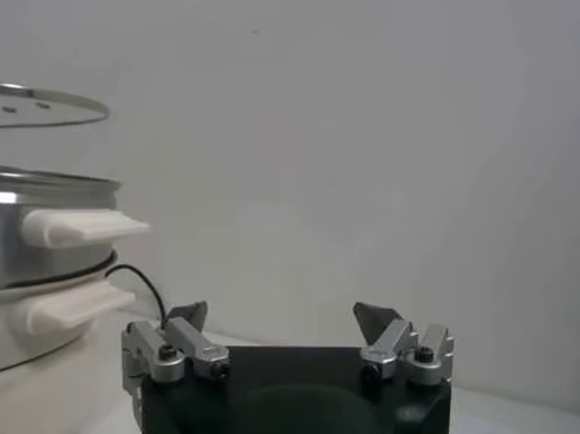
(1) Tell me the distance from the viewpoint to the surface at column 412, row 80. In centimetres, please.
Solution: 52.0 centimetres
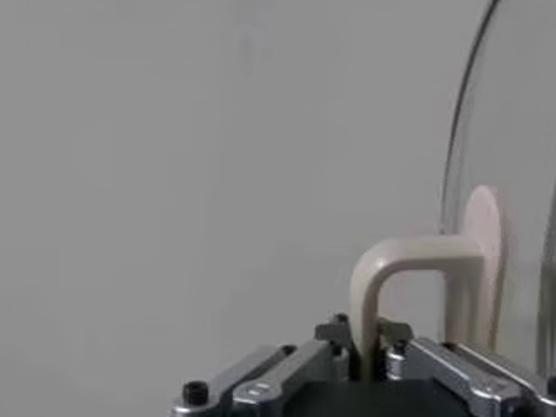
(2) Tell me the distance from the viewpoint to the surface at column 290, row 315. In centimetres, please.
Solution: 51.7 centimetres
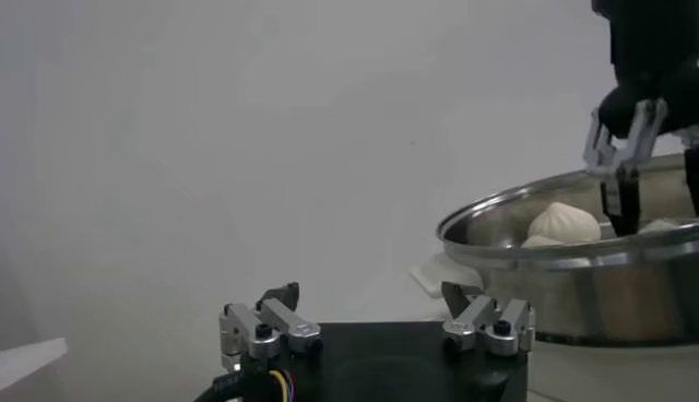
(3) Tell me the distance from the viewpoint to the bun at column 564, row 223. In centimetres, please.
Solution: 40.6 centimetres
